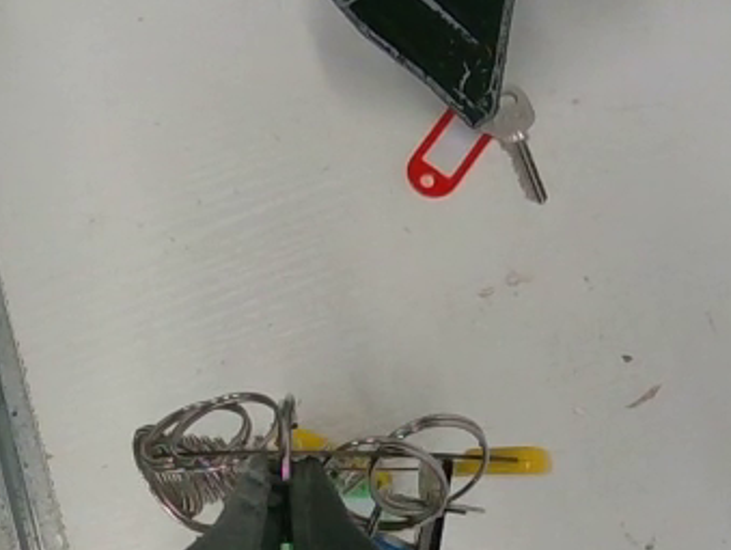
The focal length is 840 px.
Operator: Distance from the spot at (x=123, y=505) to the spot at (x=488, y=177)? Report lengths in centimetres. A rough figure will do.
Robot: 20 cm
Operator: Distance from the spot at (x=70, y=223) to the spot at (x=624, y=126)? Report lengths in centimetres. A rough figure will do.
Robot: 23 cm
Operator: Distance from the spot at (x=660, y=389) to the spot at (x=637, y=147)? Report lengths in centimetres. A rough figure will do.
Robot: 10 cm
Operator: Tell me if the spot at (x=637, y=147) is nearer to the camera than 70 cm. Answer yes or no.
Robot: yes
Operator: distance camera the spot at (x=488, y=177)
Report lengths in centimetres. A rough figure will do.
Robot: 36 cm
